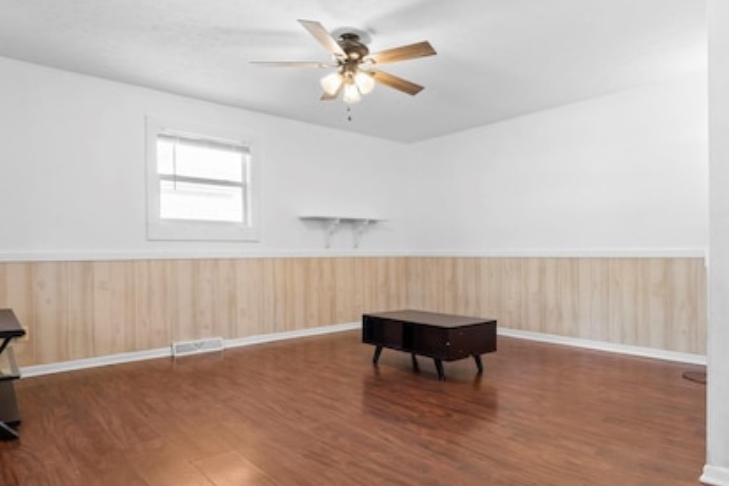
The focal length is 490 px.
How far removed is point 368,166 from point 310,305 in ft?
6.78

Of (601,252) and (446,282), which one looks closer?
(601,252)

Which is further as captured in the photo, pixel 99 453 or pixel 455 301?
pixel 455 301

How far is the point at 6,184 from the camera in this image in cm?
427

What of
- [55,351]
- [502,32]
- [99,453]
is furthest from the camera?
[55,351]

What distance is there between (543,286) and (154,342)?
13.4 feet

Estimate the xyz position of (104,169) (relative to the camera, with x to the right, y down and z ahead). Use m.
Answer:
(-2.33, -0.64, 4.71)

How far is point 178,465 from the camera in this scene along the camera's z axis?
7.57 feet

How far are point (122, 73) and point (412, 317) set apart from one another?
3.31 m

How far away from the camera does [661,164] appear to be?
4417 mm

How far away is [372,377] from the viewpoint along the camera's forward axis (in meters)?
3.85

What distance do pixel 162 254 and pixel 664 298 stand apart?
484 centimetres

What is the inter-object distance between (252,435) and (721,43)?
2.90 m

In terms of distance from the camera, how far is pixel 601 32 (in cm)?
344

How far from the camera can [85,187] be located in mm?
4613

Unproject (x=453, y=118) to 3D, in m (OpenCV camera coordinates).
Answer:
(1.07, -1.45, 5.77)

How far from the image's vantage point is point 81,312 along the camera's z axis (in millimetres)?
4486

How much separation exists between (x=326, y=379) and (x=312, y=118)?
326 centimetres

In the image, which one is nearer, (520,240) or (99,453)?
(99,453)

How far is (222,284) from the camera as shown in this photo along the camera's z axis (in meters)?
5.30

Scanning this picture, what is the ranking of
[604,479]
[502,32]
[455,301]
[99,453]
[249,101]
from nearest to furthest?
[604,479] → [99,453] → [502,32] → [249,101] → [455,301]

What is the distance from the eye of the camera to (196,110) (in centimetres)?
523

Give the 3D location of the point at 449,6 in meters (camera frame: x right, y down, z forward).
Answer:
(0.56, -1.50, 3.15)
